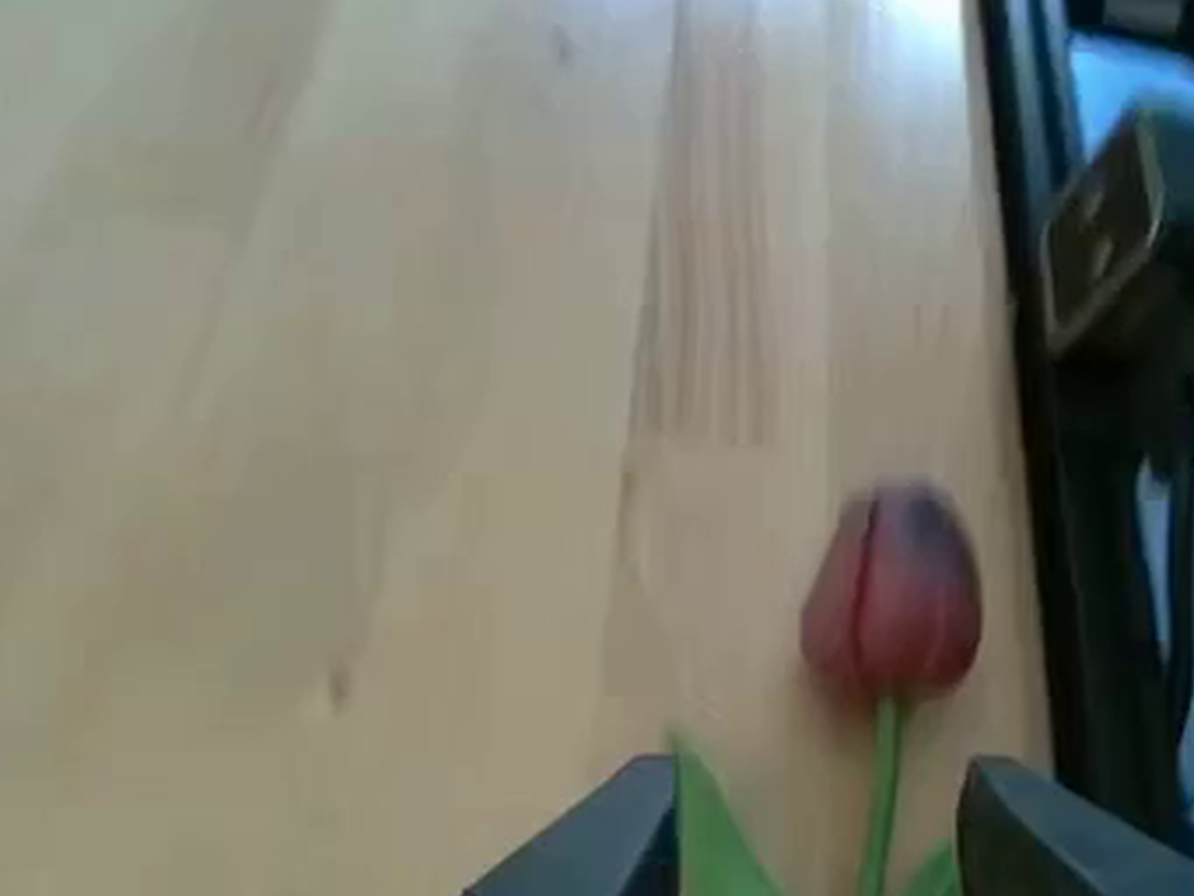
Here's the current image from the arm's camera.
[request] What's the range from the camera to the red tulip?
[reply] About 9 inches
